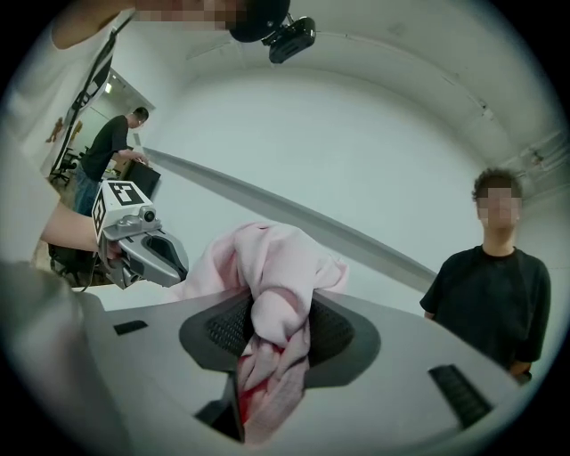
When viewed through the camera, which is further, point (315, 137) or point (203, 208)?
point (203, 208)

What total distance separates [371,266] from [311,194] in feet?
2.070

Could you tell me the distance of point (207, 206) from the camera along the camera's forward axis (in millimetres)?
1078

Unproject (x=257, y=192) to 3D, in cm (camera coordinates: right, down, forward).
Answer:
(-20.1, -25.7, 99.9)

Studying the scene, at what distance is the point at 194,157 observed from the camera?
1008mm

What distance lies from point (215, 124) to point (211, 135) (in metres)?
0.153

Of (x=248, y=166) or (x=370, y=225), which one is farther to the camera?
(x=248, y=166)

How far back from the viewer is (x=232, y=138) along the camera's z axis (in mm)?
948

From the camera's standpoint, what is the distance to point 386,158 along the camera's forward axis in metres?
0.704

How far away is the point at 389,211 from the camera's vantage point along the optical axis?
0.673 meters

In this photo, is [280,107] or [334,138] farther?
[280,107]

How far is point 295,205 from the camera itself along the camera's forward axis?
930 mm

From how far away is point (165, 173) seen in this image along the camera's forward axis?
4.211 ft

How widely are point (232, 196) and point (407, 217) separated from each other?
1254mm

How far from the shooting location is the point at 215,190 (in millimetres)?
1080

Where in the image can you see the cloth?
(280, 312)

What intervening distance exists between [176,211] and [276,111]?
132.9 cm

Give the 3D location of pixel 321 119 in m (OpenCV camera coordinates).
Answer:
(0.281, -0.790, 0.820)
